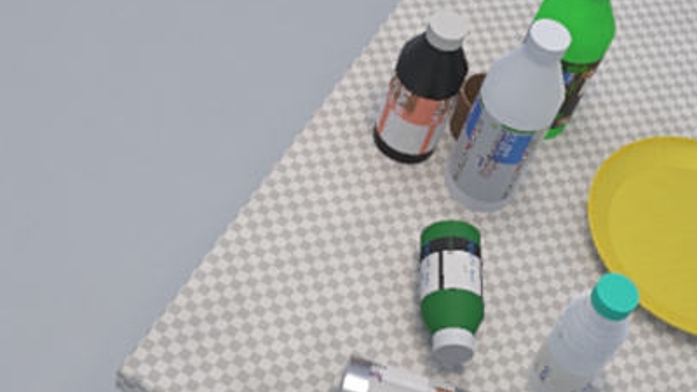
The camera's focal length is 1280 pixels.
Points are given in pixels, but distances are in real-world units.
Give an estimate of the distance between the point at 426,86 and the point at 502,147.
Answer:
8cm
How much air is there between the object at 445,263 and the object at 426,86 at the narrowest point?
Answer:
8cm
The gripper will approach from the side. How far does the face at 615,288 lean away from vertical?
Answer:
90 degrees
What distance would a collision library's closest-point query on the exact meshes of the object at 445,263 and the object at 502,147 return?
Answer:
4cm
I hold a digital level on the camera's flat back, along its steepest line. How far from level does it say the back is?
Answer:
36 degrees
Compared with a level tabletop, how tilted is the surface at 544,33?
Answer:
1 degree
